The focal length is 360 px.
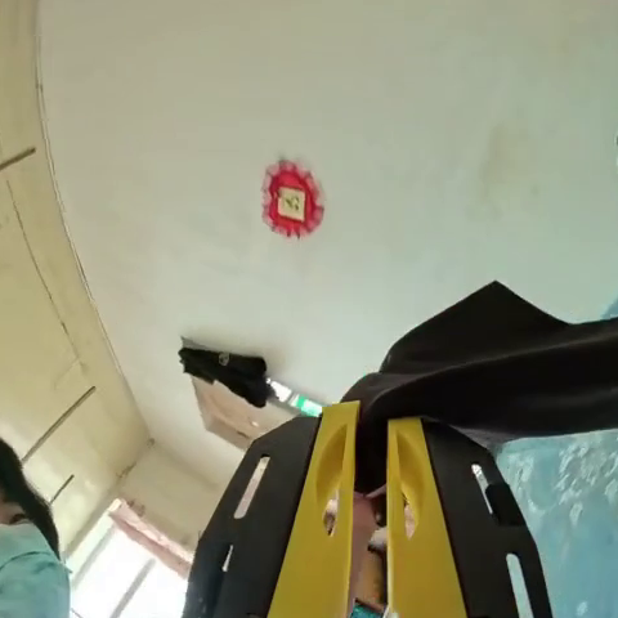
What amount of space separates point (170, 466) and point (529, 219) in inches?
178.43

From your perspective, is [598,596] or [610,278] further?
[610,278]

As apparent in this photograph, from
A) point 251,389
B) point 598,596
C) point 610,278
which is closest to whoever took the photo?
point 598,596

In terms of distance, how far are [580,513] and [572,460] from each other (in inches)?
6.77

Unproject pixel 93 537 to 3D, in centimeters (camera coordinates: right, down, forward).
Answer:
(-281.9, 253.5, 346.5)

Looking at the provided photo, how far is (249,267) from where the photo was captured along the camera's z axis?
60.03 inches

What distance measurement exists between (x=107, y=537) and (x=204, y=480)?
1552 mm

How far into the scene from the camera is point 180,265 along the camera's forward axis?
5.638 feet

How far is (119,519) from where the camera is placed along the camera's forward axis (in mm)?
3601

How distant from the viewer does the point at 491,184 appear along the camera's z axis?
35.01 inches

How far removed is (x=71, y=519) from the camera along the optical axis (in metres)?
3.277

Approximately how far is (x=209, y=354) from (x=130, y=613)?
11.875 feet

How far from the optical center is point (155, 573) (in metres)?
3.340

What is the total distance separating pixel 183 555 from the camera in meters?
3.302

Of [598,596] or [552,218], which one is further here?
[552,218]

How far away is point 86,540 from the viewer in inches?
132.84

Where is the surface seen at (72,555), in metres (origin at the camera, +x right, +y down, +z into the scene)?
(-3.038, 2.645, 3.204)

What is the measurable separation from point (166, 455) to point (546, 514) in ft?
14.784

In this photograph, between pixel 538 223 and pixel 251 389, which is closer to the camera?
pixel 538 223

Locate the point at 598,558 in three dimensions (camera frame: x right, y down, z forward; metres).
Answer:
(0.512, 0.410, 0.391)

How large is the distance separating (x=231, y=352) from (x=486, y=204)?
1.502m

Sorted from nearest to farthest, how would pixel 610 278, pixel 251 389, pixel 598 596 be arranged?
1. pixel 598 596
2. pixel 610 278
3. pixel 251 389

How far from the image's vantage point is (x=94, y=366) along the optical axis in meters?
3.005
